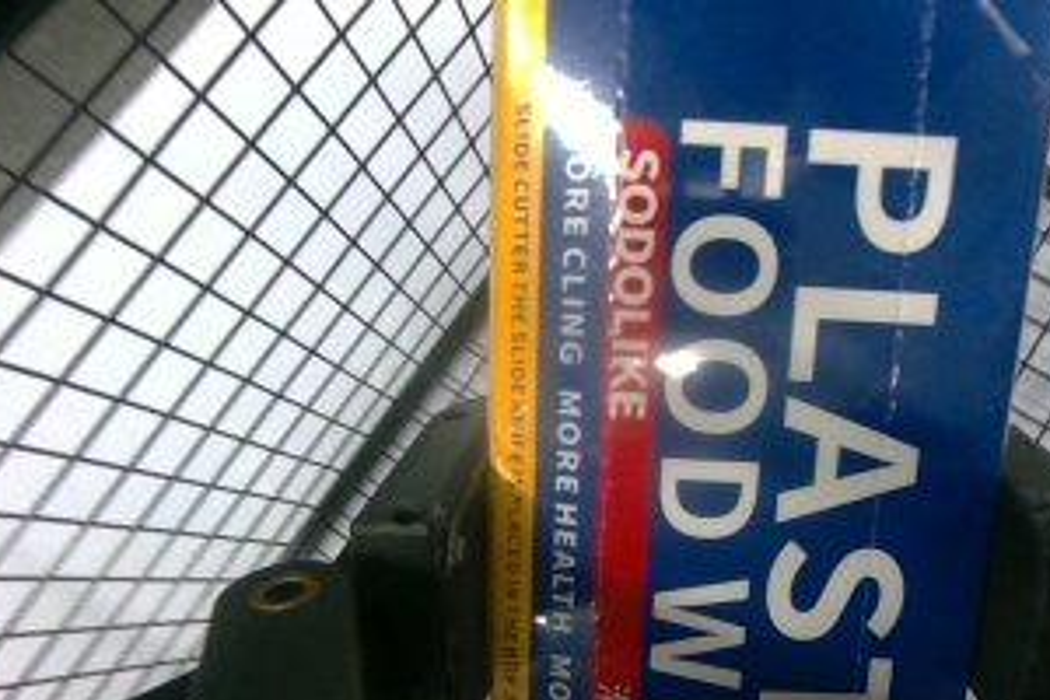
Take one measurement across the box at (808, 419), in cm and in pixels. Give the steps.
Actual span ~ 4.5 cm
Edge pixels: (491, 415), (1001, 422)
Apparent span = sqrt((1001 - 491)**2 + (422 - 415)**2) = 510 px
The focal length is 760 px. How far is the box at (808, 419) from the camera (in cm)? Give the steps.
Depth = focal length * actual span / apparent span = 760 * 4.5 / 510 = 6.7 cm
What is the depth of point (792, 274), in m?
0.064
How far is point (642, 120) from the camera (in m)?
0.062
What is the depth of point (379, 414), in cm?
22.0
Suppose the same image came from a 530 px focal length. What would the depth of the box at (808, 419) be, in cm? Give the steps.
Depth = focal length * actual span / apparent span = 530 * 4.5 / 510 = 4.7 cm
